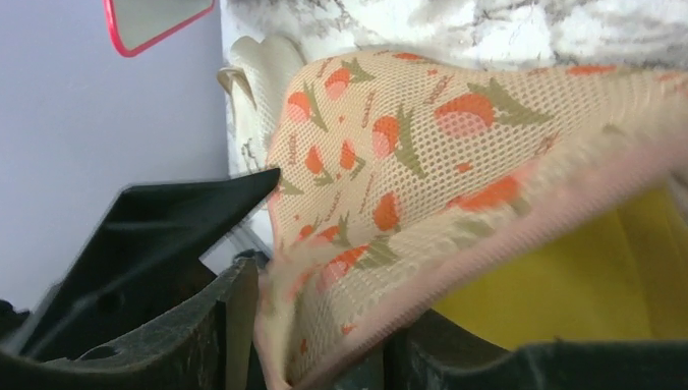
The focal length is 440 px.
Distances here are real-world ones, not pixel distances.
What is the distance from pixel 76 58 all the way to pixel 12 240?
0.939 feet

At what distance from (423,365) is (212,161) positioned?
0.724 metres

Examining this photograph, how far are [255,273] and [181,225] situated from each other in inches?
2.62

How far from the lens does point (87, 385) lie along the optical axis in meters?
0.043

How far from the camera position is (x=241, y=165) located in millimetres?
547

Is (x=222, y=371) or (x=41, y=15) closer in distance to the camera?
(x=222, y=371)

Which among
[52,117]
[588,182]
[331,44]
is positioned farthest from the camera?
[52,117]

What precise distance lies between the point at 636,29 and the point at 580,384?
0.583 ft

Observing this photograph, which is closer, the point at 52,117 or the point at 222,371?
the point at 222,371

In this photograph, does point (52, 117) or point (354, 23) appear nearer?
point (354, 23)

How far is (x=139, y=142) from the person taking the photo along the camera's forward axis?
0.679 meters

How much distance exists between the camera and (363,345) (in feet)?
0.331

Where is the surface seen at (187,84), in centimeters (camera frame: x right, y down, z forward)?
(-24.6, -17.4, 68.9)

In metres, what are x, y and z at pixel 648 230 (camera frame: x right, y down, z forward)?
(0.107, 0.013, 0.157)

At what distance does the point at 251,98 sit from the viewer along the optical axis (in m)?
0.432

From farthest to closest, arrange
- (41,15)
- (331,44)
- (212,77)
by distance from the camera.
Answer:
(212,77), (41,15), (331,44)

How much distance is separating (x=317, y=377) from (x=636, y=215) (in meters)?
0.127

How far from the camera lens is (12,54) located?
0.573 metres

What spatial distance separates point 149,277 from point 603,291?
16.9cm

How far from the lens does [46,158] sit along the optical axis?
24.54 inches

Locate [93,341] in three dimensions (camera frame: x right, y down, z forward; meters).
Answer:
(-0.090, 0.052, 0.151)

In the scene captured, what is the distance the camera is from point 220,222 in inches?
6.70

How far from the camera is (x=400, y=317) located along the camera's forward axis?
0.305 feet
